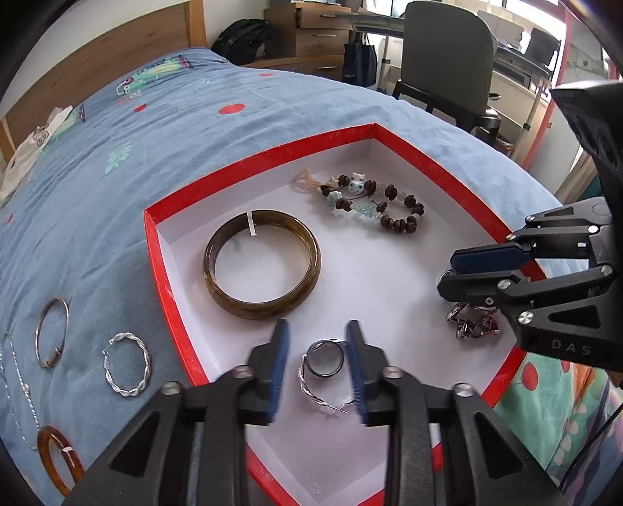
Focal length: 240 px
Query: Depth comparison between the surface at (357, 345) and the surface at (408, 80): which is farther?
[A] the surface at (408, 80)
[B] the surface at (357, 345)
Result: [A] the surface at (408, 80)
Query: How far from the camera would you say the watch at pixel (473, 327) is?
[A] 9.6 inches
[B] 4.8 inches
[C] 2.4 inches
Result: [B] 4.8 inches
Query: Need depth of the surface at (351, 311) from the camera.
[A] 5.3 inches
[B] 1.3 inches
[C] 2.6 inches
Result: [A] 5.3 inches
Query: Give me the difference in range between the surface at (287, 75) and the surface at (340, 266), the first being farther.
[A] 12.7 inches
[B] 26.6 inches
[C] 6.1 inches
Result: [A] 12.7 inches
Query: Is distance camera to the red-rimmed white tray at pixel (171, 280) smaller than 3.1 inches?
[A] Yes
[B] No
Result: [B] No
